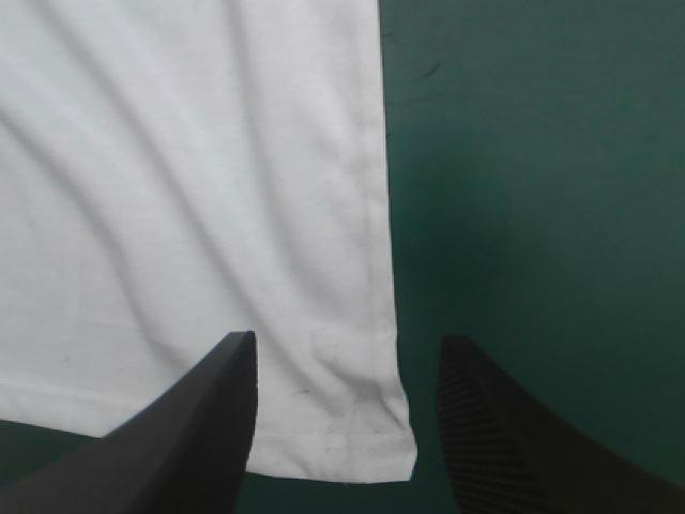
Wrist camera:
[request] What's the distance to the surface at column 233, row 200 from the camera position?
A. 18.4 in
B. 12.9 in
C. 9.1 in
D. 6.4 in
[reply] C.
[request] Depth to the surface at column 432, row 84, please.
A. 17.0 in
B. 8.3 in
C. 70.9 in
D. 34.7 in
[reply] B.
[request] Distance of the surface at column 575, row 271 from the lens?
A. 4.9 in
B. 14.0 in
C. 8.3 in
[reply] C.
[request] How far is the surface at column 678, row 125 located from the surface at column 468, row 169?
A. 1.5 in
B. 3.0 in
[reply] B.
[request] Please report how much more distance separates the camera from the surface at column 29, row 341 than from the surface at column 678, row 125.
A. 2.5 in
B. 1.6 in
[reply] A.
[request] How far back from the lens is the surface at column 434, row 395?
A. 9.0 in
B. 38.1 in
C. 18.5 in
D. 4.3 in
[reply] A.
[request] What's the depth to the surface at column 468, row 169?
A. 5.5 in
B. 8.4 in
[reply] B.
